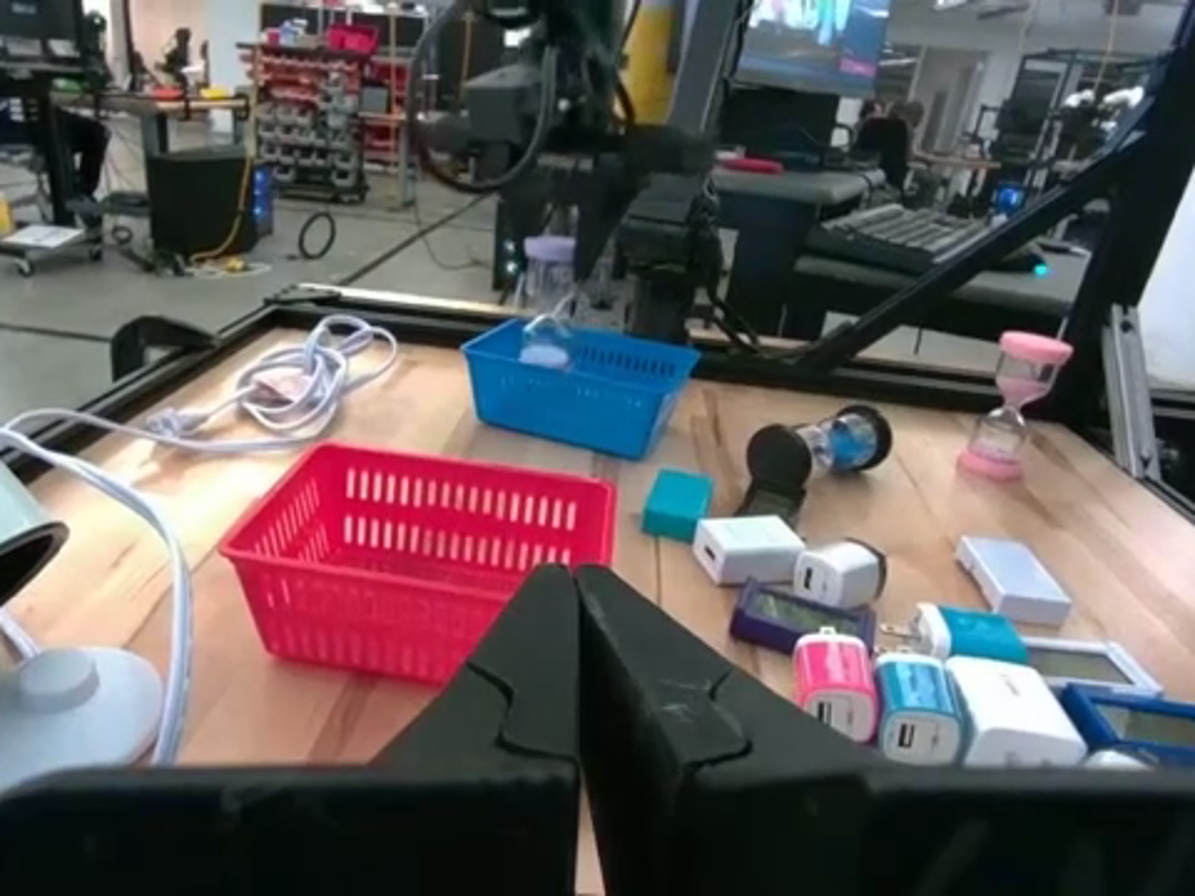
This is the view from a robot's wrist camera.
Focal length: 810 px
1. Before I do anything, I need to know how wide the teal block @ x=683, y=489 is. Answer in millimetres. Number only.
34
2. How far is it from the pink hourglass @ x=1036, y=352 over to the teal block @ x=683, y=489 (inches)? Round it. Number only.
11
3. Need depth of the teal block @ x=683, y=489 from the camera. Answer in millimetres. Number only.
487
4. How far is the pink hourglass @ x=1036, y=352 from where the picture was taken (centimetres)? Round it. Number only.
55
